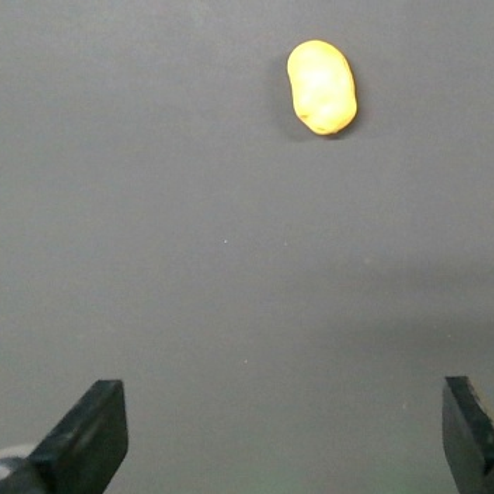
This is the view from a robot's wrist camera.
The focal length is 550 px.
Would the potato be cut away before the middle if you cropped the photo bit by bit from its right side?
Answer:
yes
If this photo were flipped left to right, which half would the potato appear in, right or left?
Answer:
left
